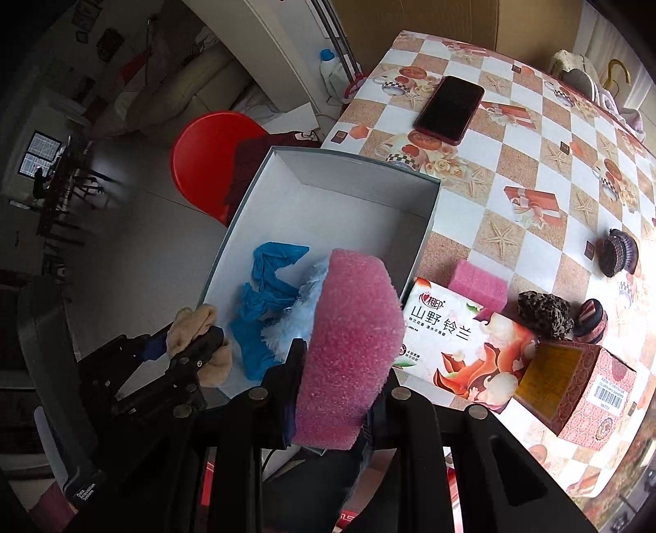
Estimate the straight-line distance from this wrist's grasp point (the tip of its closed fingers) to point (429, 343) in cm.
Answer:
13.1

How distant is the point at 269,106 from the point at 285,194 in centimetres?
121.6

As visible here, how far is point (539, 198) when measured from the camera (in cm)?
24.9

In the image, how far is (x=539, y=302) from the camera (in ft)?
0.652

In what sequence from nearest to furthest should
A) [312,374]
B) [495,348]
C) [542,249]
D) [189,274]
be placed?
[312,374] < [495,348] < [542,249] < [189,274]

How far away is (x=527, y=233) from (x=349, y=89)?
0.826 m

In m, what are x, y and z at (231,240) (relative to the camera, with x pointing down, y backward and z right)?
(-0.046, -0.275, -0.116)

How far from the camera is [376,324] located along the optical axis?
0.066 metres

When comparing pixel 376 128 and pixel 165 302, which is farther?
pixel 165 302

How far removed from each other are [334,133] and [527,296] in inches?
14.00

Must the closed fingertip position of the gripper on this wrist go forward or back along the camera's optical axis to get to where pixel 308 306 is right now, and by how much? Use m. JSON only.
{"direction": "forward", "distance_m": 0.130}

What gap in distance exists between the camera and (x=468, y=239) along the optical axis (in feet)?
0.915

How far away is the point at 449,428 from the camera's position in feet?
0.216

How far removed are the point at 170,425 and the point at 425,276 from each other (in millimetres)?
290

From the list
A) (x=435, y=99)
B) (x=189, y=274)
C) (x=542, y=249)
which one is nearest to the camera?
(x=542, y=249)

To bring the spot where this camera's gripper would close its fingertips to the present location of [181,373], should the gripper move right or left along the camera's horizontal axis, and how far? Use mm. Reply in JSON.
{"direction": "left", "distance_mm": 95}

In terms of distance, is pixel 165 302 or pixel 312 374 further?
pixel 165 302

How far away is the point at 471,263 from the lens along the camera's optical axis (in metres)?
0.274

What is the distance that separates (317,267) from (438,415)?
228 mm

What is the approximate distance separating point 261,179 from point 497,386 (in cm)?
34.3

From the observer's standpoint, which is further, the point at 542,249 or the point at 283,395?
the point at 542,249

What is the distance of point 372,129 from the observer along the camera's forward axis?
13.35 inches

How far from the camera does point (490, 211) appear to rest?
273 mm

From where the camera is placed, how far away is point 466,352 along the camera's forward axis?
0.207 meters

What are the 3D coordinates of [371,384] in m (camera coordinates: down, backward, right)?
(0.033, -0.074, 0.013)

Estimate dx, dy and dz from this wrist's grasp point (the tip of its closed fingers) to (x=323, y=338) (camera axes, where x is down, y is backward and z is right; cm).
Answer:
(-2.0, 6.0, -0.3)

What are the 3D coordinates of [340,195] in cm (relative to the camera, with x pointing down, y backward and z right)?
(-11.7, -33.6, 1.3)
